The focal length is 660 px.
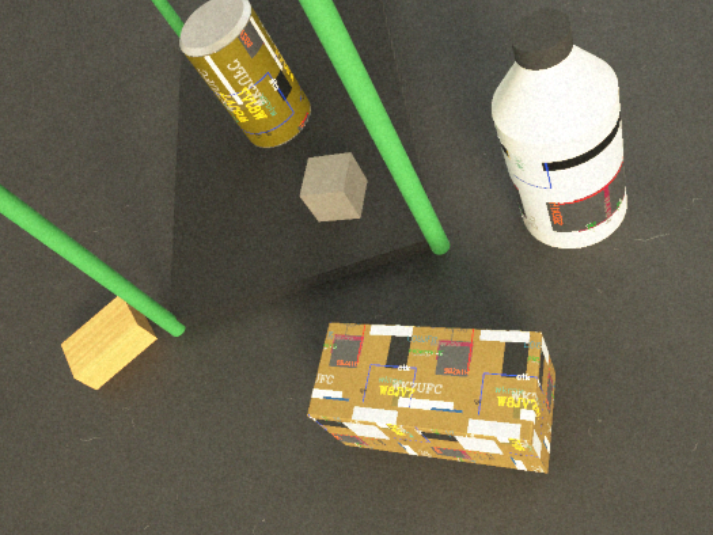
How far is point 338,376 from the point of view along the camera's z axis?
402 mm

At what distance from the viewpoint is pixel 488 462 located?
1.322 ft

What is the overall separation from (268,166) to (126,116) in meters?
0.250

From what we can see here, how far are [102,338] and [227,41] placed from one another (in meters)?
0.263

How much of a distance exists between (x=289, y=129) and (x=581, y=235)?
0.270m

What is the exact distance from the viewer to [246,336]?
52.6 centimetres

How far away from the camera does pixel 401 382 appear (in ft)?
1.265

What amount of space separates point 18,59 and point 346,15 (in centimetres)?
54.0

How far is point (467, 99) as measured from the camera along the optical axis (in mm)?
565

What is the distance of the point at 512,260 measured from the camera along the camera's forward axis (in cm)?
47.4

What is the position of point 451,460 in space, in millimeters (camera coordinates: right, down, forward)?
(59, 121, 419)

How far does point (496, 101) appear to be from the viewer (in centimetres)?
39.3

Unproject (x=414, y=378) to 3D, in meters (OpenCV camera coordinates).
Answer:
(0.033, 0.064, 0.384)

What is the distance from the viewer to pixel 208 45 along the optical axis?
0.506m

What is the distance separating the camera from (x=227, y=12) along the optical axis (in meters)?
0.518

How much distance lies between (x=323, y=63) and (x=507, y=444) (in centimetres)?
41.9

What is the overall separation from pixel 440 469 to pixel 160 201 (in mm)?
387

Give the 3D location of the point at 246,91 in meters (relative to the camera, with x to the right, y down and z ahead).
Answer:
(-0.091, -0.145, 0.542)
